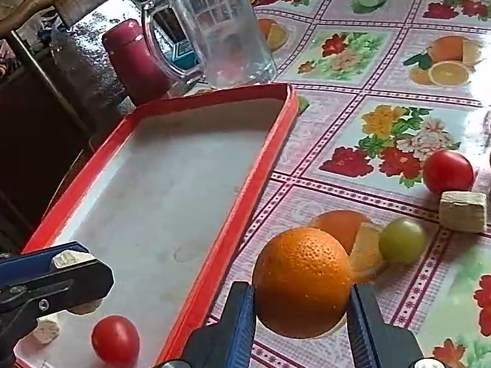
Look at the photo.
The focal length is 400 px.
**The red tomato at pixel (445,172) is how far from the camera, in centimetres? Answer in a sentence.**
The red tomato at pixel (445,172) is at a depth of 23.2 cm.

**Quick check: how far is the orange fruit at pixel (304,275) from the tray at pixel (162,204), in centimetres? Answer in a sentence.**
The straight-line distance between the orange fruit at pixel (304,275) and the tray at pixel (162,204) is 25.4 cm.

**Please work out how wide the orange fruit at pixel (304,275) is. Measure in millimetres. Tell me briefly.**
The orange fruit at pixel (304,275) is roughly 28 mm across.

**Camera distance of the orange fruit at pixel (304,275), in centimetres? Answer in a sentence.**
The orange fruit at pixel (304,275) sits 10.9 cm from the camera.

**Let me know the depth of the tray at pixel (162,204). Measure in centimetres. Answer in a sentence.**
The estimated depth of the tray at pixel (162,204) from the camera is 33.4 cm.

